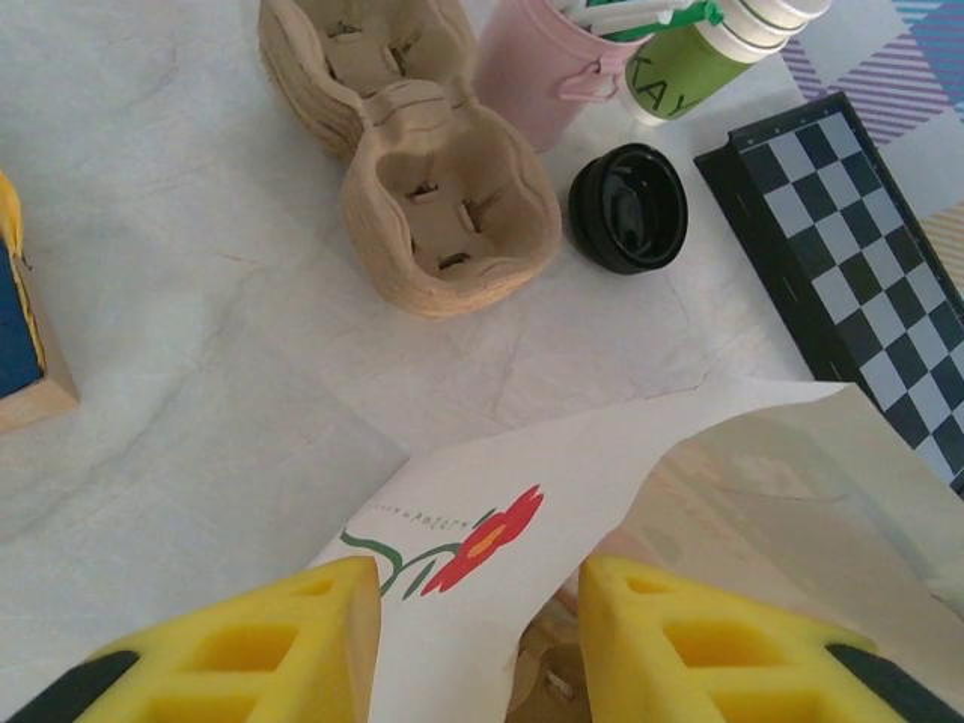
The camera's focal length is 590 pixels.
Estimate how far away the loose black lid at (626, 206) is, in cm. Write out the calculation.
Physical span ≈ 8.6 cm
Edge pixels: (613, 150), (641, 271)
Span in pixels = √((641 - 613)² + (271 - 150)²) = 124 px
Distance = focal length · physical span / span in pixels = 590 · 8.6 / 124 = 40.9 cm
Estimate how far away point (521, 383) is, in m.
0.396
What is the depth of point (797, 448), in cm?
13.3
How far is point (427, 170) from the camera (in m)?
0.340
